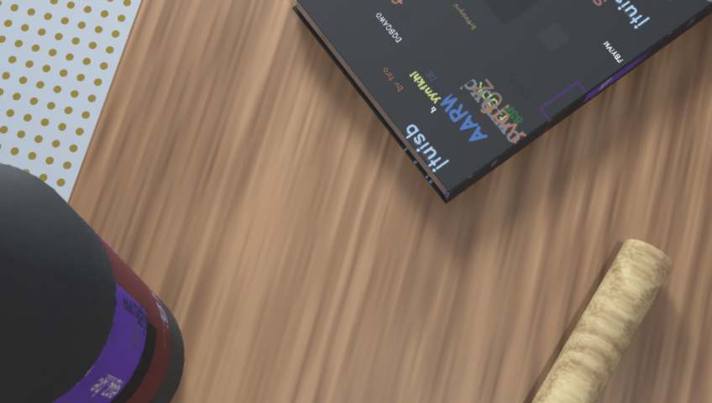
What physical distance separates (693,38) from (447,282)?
184mm

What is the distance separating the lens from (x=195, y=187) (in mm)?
511

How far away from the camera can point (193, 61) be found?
529 mm

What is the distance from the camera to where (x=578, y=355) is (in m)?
0.466

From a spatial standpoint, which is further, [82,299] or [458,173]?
[458,173]

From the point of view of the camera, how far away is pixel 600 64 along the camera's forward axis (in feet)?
1.672

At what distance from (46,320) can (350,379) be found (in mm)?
217

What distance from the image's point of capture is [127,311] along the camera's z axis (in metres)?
0.360

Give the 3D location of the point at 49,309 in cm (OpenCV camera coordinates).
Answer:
(-8.7, 3.1, 29.3)

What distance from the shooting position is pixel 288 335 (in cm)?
49.1

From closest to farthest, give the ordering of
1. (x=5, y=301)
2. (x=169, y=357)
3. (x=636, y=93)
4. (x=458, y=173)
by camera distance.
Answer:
(x=5, y=301)
(x=169, y=357)
(x=458, y=173)
(x=636, y=93)

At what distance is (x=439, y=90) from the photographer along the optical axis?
1.657ft

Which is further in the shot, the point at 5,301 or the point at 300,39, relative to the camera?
the point at 300,39

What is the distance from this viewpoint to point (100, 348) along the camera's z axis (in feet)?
1.101

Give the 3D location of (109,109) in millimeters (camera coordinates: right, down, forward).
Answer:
(-124, -46, 522)

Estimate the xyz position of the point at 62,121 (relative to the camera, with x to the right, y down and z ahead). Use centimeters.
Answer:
(-37.4, -10.2, 131.7)

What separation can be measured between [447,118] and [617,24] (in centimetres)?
10.0

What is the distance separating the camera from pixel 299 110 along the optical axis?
0.522 meters

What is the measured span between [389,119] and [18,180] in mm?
241

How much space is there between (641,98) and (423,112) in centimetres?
11.5

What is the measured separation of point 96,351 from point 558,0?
0.302m

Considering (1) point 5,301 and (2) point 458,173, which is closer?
(1) point 5,301

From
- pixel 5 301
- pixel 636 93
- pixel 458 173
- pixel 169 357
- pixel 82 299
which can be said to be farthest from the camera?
pixel 636 93
